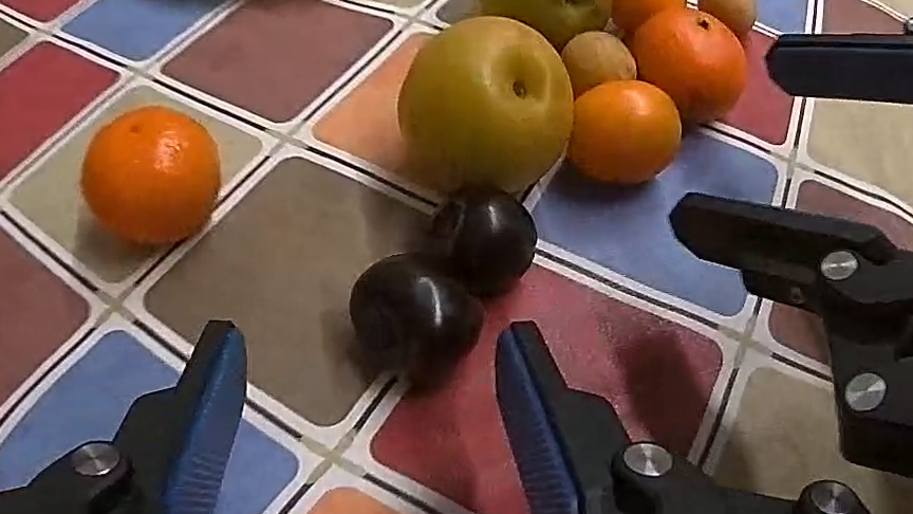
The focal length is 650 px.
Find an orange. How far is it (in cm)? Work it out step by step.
Position in the image: (151, 166)
Edge pixels: (124, 237), (179, 112)
Span in the image = sqrt((179 - 124)**2 + (237 - 112)**2) = 137 px
Actual span ~ 3.7 cm
Depth = focal length * actual span / span in the image = 650 * 3.7 / 137 = 17.6 cm
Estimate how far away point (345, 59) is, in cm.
23.5
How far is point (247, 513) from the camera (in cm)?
12.8
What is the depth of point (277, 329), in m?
0.16
